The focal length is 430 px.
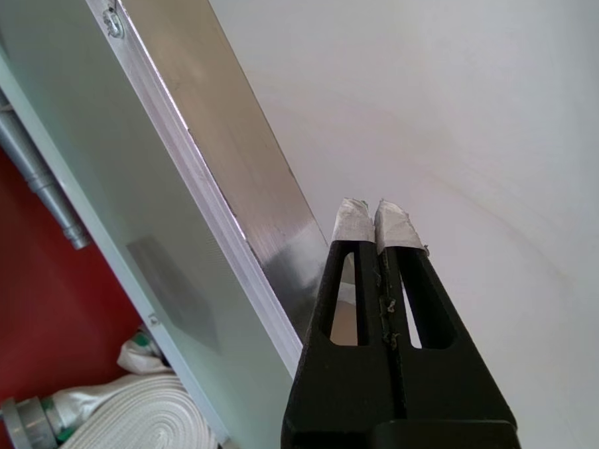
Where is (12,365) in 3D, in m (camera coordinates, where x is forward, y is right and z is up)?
(0.683, -0.432, -0.214)

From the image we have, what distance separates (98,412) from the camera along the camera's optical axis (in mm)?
640

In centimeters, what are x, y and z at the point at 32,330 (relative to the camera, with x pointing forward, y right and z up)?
(70.3, -41.4, -16.5)

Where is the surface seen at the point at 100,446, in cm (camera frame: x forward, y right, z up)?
(62.9, -28.1, -31.4)

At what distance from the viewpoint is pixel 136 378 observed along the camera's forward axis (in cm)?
68.2

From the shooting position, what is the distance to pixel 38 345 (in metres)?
0.706

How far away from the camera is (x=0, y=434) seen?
2.177ft

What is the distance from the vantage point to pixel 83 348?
0.743m

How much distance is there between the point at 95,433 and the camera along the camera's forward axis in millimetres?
633

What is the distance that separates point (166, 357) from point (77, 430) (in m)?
0.148

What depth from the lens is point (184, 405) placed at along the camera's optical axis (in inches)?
27.52

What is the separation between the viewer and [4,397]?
2.182 feet

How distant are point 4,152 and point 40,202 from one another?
88 millimetres

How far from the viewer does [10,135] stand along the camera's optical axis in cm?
59.9
